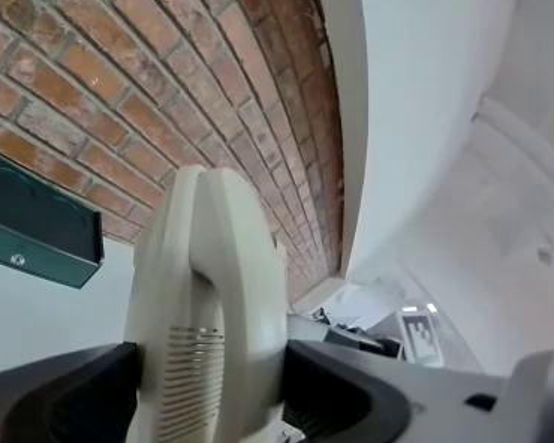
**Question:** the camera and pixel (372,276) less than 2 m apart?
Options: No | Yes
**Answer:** No

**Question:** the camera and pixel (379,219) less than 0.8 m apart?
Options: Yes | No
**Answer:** No

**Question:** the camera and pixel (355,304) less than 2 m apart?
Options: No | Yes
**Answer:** No

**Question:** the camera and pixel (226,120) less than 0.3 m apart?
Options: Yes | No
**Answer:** No

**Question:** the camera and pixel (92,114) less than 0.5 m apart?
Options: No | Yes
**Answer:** Yes

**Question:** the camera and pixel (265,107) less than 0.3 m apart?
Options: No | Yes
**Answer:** No

